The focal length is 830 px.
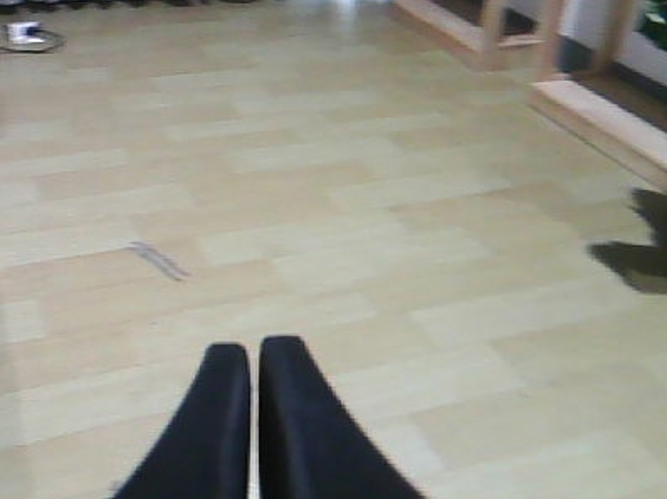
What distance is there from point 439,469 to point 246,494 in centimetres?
131.5

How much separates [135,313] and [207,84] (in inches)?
45.53

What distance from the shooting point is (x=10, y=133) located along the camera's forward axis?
2.15m

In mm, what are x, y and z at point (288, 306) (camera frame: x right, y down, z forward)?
(-89, 113, 1648)

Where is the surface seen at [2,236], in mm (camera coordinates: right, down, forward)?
(-709, -27, 1741)

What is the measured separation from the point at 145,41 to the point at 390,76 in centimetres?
85.7

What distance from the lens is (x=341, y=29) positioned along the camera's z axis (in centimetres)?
310.2

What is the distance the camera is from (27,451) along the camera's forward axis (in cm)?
126.5

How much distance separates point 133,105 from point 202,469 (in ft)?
7.86

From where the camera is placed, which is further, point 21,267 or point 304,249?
point 304,249

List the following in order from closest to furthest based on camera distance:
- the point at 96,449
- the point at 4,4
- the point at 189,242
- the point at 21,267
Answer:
the point at 96,449, the point at 21,267, the point at 189,242, the point at 4,4

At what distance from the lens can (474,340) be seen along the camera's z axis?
64.35 inches

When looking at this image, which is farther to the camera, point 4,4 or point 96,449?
point 4,4

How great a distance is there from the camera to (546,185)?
219.7 cm

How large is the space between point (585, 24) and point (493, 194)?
101.5 cm

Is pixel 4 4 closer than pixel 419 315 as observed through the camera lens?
No

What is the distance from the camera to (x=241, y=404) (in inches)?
3.85

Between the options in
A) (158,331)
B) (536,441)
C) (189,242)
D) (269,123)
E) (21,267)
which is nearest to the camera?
(536,441)

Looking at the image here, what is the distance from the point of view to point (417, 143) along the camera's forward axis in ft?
7.68

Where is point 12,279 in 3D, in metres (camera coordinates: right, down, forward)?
(-0.636, 0.062, 1.618)

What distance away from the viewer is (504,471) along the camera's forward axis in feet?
4.48

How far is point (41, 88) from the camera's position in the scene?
94.99 inches

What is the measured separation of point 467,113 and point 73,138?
117.1 cm
